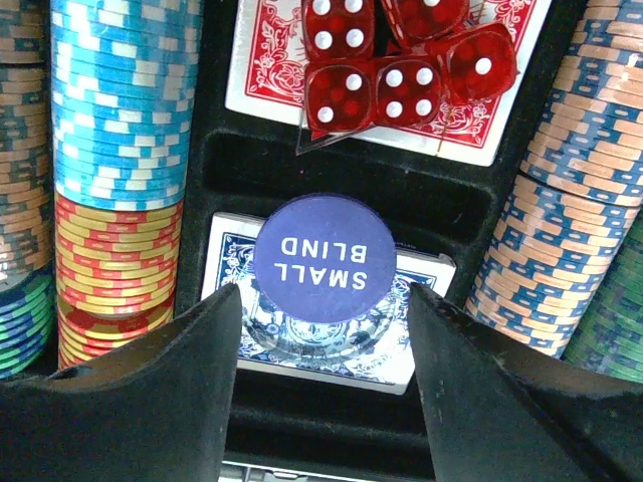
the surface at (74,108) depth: 11.8 cm.
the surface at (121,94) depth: 11.7 cm.
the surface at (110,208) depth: 12.9 cm.
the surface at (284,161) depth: 15.2 cm.
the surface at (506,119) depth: 14.2 cm.
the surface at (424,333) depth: 12.2 cm.
